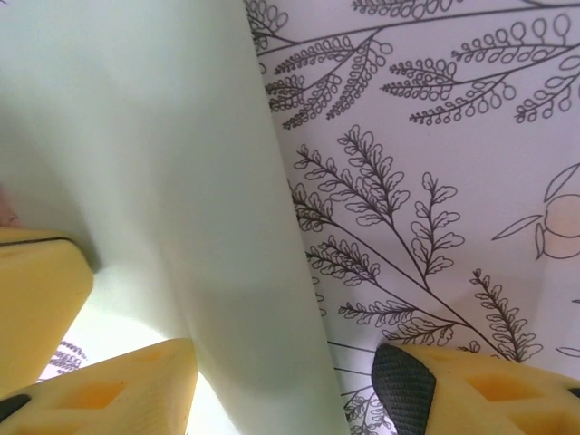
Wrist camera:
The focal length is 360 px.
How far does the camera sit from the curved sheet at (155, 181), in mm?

approx. 86 mm

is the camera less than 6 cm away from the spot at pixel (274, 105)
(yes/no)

no

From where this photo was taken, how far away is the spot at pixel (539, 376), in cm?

approx. 6.7 cm

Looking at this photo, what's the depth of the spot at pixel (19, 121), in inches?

approx. 3.6 in

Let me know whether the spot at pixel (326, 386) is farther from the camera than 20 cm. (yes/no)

no

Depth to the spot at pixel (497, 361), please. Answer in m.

approx. 0.073 m

